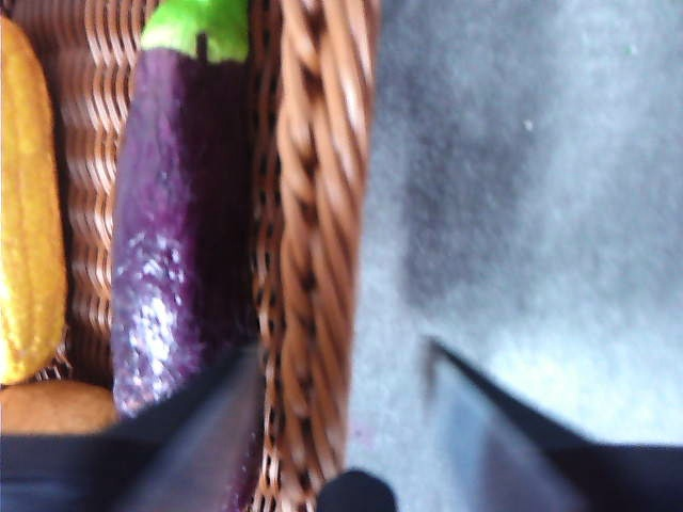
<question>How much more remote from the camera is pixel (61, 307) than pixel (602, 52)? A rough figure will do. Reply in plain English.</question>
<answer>It's 64 mm deeper.</answer>
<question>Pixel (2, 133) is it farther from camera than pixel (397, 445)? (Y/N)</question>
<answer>Y</answer>
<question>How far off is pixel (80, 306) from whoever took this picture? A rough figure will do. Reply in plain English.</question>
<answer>185 mm from the camera.</answer>
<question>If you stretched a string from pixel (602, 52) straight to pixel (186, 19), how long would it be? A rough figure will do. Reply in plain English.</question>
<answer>Roughly 98 mm.</answer>
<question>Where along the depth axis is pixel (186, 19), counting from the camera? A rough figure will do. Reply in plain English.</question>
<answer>Approximately 113 mm.</answer>
